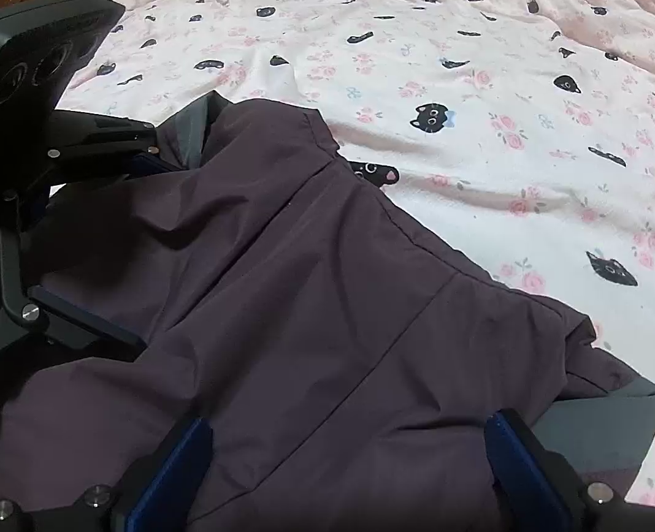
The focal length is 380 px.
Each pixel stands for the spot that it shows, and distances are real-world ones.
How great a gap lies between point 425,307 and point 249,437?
0.225 feet

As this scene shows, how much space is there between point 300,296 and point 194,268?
0.161 feet

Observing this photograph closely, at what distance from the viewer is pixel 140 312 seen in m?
0.14

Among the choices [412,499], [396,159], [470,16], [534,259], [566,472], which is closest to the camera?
[566,472]

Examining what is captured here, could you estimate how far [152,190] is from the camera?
0.527 feet

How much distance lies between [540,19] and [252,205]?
0.66m

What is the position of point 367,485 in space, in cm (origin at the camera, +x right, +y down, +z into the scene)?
(1.1, 6.0, 9.0)

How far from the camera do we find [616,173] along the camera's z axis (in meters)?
0.20

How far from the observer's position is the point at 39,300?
110mm

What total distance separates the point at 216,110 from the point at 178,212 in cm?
9.0

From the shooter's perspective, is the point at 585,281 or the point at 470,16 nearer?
the point at 585,281

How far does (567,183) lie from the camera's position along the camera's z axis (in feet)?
0.63

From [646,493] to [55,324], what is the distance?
0.787 feet

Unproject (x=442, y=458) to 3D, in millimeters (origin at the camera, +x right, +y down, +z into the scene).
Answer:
(32, 54, 92)

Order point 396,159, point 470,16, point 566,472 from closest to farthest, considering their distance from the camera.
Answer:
point 566,472, point 396,159, point 470,16

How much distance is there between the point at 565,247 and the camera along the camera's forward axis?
16.5 cm

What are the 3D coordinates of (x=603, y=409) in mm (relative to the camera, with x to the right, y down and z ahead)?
(87, 43, 89)

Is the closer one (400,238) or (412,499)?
(412,499)

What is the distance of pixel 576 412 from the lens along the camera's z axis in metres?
0.09

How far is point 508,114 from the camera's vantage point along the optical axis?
24.5 cm

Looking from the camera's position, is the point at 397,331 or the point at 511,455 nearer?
the point at 511,455

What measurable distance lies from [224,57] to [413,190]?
308 millimetres

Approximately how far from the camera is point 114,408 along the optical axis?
106 mm
